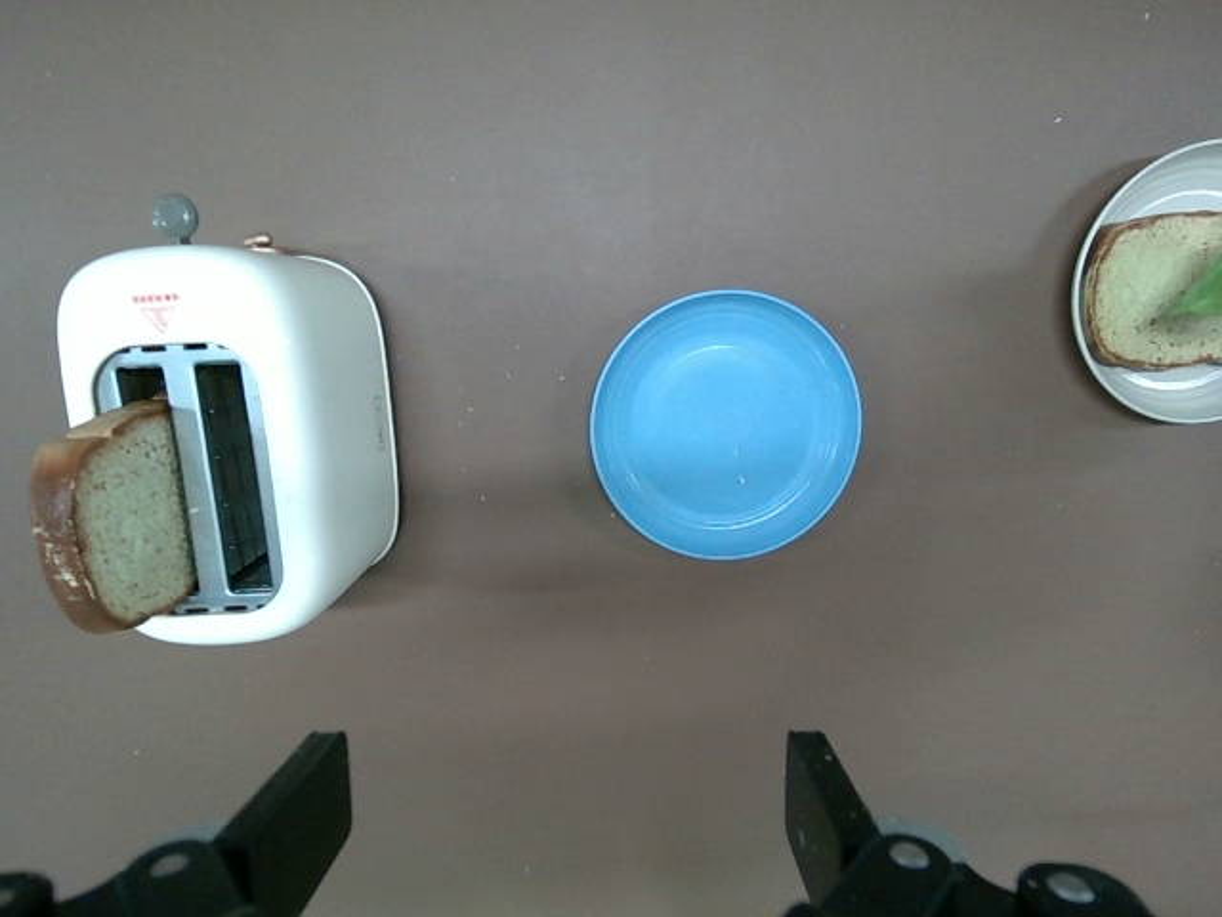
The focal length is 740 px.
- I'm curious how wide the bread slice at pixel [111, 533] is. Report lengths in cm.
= 8.0
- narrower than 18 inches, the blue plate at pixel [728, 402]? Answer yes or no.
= Yes.
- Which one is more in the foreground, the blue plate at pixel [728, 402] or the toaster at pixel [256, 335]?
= toaster
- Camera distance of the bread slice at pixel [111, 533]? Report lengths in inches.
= 13.9
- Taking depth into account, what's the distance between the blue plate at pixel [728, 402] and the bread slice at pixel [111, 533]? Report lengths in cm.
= 39.1
